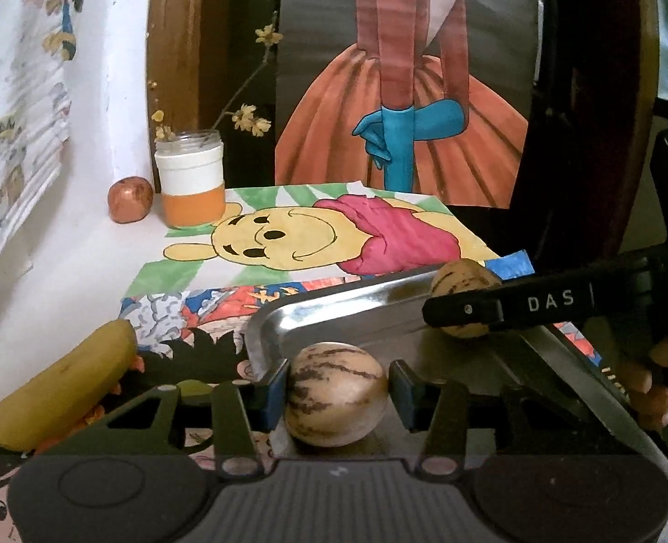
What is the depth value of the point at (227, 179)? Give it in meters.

0.668 m

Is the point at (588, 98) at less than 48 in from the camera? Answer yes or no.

Yes

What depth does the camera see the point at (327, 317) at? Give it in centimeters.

24.1 cm

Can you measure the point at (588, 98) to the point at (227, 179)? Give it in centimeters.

87.9 cm

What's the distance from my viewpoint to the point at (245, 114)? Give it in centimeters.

31.2 cm

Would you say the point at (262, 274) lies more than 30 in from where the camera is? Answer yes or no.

No

